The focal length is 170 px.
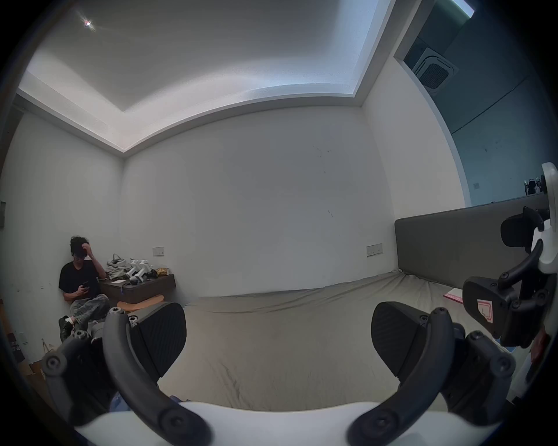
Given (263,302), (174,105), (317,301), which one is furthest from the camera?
(174,105)

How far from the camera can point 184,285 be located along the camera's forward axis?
4.733 feet

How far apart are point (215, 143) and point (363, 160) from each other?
153.5 cm

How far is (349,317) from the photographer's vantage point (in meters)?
0.79

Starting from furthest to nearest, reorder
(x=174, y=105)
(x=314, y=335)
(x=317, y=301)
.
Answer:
(x=174, y=105)
(x=317, y=301)
(x=314, y=335)

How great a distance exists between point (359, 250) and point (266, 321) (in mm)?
1010

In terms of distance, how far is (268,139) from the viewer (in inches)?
59.20

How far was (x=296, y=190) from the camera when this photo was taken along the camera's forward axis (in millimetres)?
1456

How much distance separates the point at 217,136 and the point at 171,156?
0.61 m

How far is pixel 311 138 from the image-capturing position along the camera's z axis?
1.49 meters

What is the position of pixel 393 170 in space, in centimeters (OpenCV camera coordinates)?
(109.9, -50.8, 128.8)

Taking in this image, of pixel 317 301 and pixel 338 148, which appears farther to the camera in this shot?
pixel 338 148

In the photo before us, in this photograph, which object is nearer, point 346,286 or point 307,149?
point 346,286

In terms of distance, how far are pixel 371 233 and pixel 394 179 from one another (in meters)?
0.58

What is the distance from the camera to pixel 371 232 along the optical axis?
1.40m

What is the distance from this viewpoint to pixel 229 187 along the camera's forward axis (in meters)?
1.49

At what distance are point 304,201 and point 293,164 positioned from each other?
1.231ft

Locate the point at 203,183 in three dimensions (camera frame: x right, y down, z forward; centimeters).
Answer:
(-75.9, -39.9, 150.2)

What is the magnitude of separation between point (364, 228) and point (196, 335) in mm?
1562

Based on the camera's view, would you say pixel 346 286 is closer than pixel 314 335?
No

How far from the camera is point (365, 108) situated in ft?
4.68

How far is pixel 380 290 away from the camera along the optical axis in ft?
3.39

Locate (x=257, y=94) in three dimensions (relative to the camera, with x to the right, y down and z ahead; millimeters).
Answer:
(-238, -1426, 1442)
